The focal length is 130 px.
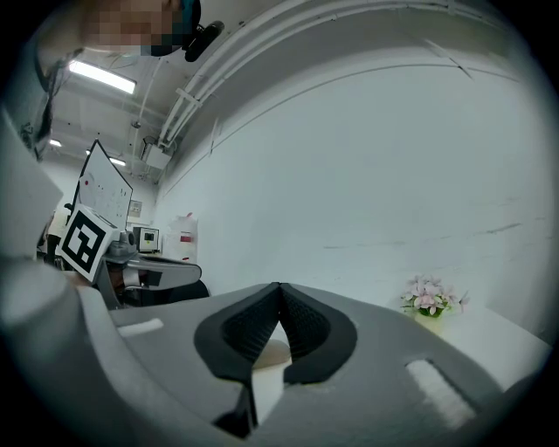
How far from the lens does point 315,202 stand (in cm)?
58.2

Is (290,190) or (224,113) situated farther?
(224,113)

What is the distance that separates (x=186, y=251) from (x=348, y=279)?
4.293 ft

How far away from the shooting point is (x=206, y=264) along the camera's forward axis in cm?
100.2

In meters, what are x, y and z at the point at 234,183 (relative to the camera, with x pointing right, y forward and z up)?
(-0.336, 0.923, 0.278)

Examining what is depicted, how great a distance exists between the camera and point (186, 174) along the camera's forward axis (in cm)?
164.2

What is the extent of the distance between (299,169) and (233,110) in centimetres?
134.9

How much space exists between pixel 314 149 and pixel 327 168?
5.57 inches

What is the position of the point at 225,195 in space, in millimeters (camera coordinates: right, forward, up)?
(-420, 965, 204)

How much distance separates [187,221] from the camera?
112.4 centimetres

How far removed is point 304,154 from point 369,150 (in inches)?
12.51

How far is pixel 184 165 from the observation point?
1.78 meters

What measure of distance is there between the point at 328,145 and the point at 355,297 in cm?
68.8

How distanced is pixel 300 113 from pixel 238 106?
101.6cm

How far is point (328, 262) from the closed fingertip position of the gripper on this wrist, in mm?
473

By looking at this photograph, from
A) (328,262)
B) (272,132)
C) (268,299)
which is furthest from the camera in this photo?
(272,132)

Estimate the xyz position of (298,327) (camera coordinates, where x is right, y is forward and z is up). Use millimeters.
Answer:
(13, 79, -76)

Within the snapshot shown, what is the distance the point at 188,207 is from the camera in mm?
1389

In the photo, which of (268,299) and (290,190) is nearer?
(268,299)

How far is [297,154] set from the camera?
0.67 m

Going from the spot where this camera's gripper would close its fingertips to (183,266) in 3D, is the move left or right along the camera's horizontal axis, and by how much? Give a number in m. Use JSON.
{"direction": "left", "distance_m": 0.127}

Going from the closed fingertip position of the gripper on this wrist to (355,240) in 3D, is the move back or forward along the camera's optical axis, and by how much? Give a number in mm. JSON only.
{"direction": "forward", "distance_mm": 365}

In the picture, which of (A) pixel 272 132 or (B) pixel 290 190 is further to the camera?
(A) pixel 272 132

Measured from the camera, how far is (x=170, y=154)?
6.858 ft

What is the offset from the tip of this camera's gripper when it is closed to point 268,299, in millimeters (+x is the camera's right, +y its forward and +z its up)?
(-2, -14, -6)

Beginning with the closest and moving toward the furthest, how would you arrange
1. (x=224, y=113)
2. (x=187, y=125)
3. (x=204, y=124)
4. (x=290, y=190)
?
(x=290, y=190)
(x=224, y=113)
(x=204, y=124)
(x=187, y=125)

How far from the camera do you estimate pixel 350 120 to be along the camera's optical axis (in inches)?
20.64
